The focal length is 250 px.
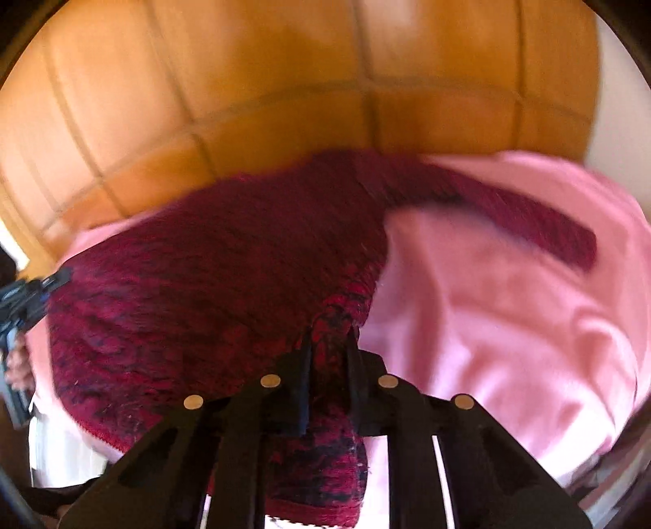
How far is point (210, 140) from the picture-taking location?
44.5 cm

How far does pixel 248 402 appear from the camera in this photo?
0.067 m

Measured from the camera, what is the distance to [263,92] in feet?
1.239

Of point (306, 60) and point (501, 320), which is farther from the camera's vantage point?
point (306, 60)

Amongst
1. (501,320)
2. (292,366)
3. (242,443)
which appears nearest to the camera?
(242,443)

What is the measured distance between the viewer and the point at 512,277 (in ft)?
0.750

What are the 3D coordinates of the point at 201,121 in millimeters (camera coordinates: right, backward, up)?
(-258, -407, 320)

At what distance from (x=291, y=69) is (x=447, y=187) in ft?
1.143

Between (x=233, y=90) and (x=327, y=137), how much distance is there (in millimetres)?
220

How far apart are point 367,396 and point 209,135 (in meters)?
0.558

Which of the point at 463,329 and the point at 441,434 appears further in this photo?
the point at 463,329

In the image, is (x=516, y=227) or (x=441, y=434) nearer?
(x=441, y=434)

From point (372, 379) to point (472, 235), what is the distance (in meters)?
0.265

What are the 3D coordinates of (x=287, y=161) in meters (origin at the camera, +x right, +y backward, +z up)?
(-0.080, -0.502, 0.243)

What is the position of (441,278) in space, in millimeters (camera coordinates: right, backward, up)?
(122, -241, -4)

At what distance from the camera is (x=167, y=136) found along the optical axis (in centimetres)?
41.7

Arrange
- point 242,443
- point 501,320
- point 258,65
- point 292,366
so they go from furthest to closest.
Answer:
point 258,65 > point 501,320 > point 292,366 > point 242,443

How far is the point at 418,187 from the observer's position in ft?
1.038

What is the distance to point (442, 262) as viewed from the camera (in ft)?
0.826

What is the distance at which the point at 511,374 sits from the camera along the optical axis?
16.6 cm

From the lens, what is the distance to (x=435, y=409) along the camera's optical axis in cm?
6.8

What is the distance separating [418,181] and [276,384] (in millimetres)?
329

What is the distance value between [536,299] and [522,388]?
109 mm
